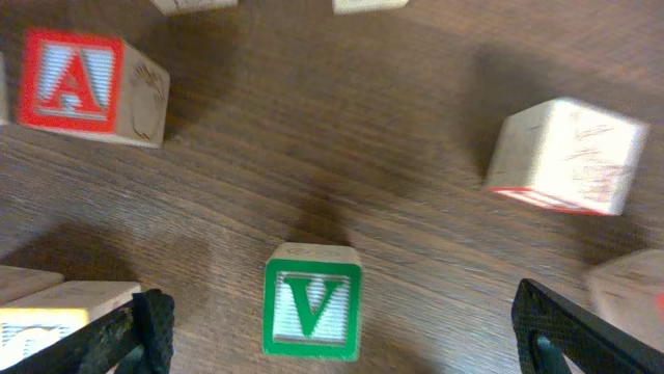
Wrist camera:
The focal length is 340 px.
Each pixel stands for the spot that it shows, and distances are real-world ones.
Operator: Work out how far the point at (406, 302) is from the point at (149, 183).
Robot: Roughly 4.5 inches in a straight line.
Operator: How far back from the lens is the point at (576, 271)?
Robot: The camera is 5.3 inches from the point at (576, 271).
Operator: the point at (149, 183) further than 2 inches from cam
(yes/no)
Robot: yes
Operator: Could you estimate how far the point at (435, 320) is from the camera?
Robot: Roughly 5.3 inches from the viewpoint.
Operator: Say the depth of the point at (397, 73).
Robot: 5.4 inches.
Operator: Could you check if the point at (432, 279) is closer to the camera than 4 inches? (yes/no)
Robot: no
